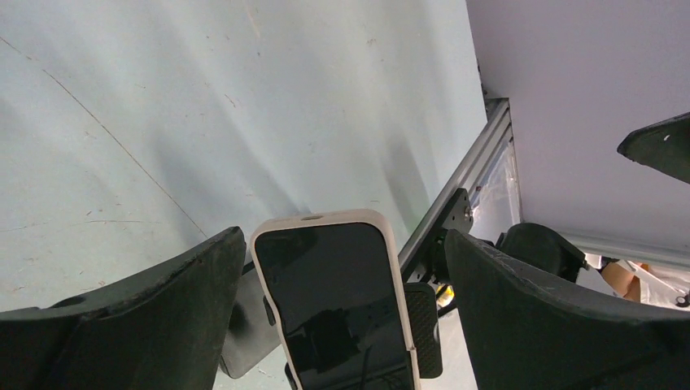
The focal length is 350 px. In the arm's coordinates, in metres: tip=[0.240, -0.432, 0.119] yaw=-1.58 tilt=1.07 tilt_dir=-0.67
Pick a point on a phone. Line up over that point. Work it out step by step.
Phone: pixel (324, 256)
Spot straight below the gripper: (284, 225)
Offset right in the picture ≈ 0.012 m
Offset up in the picture ≈ -0.016 m
Picture right, in the arm's axes = (cos(yaw), sin(yaw)) = (cos(-1.58), sin(-1.58)) = (-0.009, -1.000)
Picture up, in the arm's axes = (-sin(yaw), cos(yaw)) = (1.000, -0.009)
Move = offset right × picture right + offset up × picture up = 0.012 × (-0.009, -1.000) + (-0.016) × (1.000, -0.009) = (-0.016, -0.012) m
New position = tip + move = (0.240, -0.432) + (-0.016, -0.012) = (0.224, -0.444) m
Distance to move = √((-0.016)² + (-0.012)²) = 0.02000 m
Already lined up (within 0.02 m)? 0.02000 ≥ 0.02, so no
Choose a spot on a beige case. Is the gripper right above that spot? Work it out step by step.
Beige case: pixel (363, 215)
Spot straight below the gripper: (284, 225)
Offset right in the picture ≈ 0.020 m
Offset up in the picture ≈ 0.006 m
Picture right, in the arm's axes = (cos(yaw), sin(yaw)) = (cos(-1.58), sin(-1.58)) = (-0.009, -1.000)
Picture up, in the arm's axes = (-sin(yaw), cos(yaw)) = (1.000, -0.009)
Move = offset right × picture right + offset up × picture up = 0.020 × (-0.009, -1.000) + 0.006 × (1.000, -0.009) = (0.006, -0.020) m
New position = tip + move = (0.240, -0.432) + (0.006, -0.020) = (0.246, -0.452) m
Distance to move = √(0.006² + (-0.020)²) = 0.021 m
Lined up (within 0.02 m)? 0.021 ≥ 0.02, so no
